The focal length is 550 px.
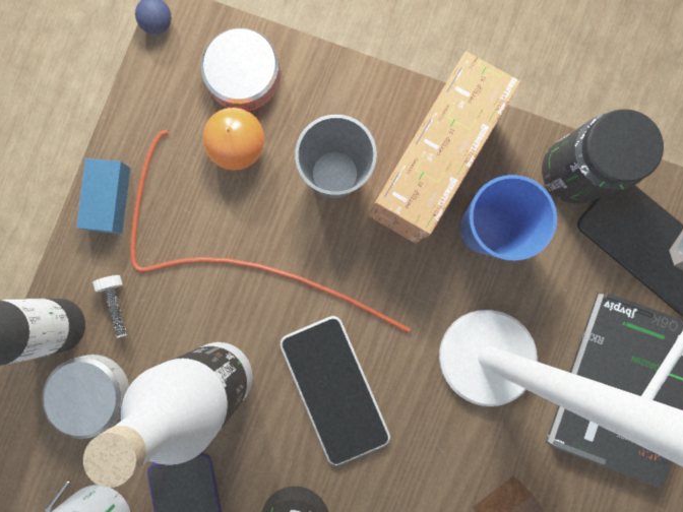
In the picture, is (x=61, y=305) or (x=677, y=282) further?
(x=677, y=282)

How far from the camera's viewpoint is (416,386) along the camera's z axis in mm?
603

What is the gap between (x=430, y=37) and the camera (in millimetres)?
1581

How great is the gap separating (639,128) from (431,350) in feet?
0.96

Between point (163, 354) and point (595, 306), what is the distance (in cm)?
47.6

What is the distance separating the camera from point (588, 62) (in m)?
1.58

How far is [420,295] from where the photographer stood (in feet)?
2.00

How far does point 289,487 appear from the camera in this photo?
1.938 feet

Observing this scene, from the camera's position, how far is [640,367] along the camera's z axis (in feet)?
1.95

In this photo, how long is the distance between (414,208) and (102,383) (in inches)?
14.51

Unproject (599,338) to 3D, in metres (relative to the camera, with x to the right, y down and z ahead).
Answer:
(0.270, 0.087, 0.594)

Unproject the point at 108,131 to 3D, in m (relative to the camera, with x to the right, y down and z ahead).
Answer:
(-0.269, -0.143, 0.614)

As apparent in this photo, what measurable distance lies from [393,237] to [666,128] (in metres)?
1.32

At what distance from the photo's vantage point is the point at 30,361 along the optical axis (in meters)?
0.59

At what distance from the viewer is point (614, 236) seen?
2.004 ft

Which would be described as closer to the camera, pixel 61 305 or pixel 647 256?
pixel 61 305
